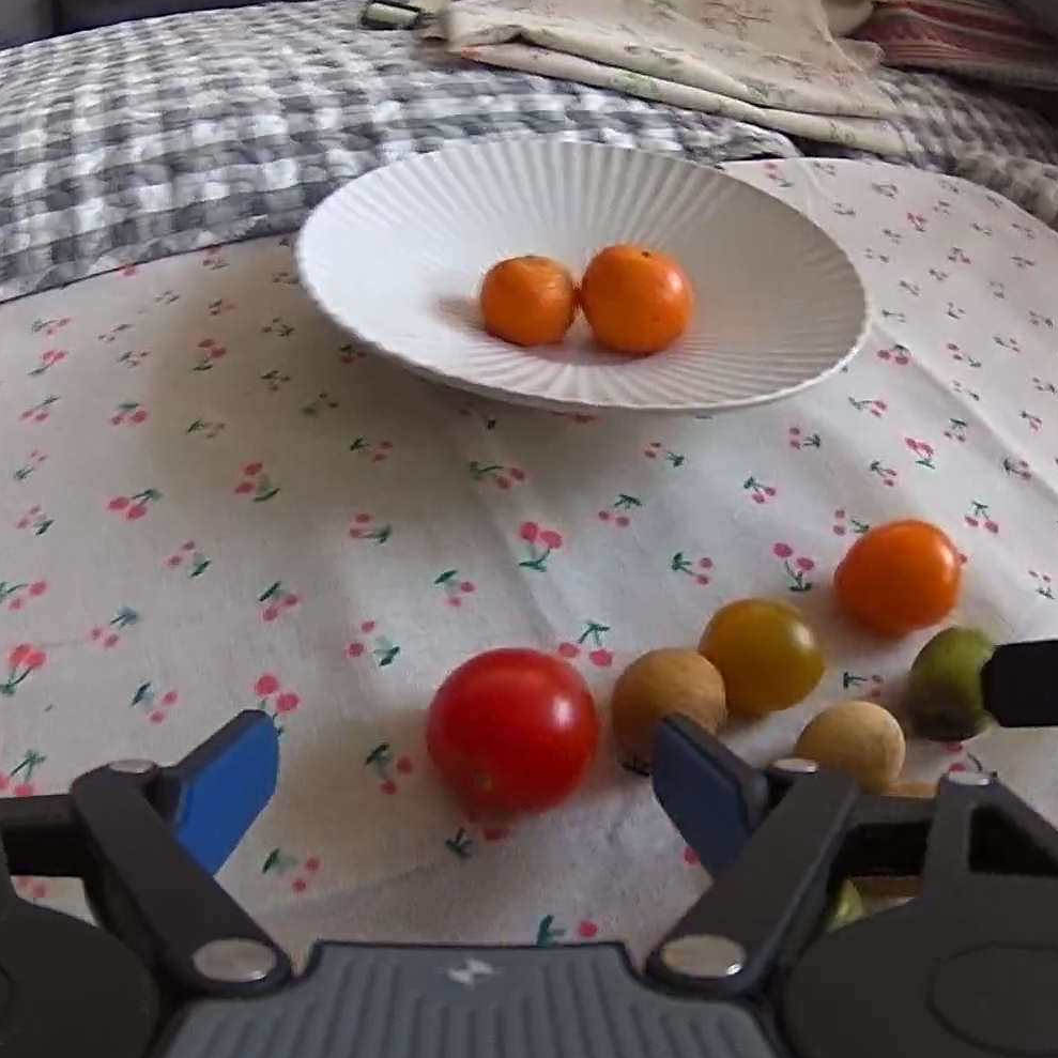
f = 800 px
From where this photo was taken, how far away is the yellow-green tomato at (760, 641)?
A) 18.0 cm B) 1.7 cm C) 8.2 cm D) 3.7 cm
A
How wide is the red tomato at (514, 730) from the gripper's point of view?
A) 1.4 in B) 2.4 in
A
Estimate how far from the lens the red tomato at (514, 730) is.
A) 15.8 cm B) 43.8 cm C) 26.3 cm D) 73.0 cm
A
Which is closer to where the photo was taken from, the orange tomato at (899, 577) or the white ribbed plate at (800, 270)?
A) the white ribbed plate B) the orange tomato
B
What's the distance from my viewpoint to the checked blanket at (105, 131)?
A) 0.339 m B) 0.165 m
A
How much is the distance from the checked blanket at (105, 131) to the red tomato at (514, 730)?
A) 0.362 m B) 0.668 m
A
